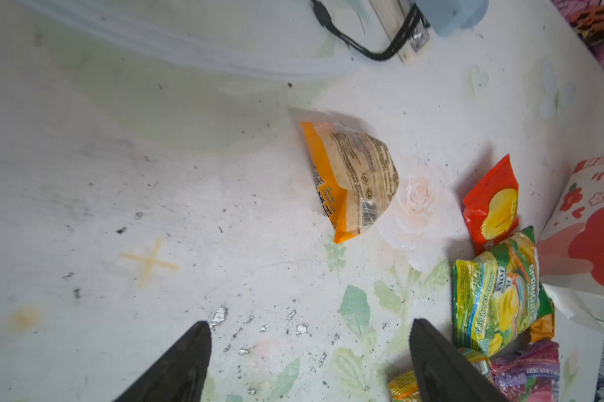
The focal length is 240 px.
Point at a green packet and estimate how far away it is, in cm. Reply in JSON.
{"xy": [496, 281], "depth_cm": 26.6}
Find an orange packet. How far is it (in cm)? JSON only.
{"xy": [491, 201], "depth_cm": 27.1}
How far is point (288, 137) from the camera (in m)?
0.196
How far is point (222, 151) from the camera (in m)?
0.177
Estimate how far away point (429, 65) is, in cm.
25.7
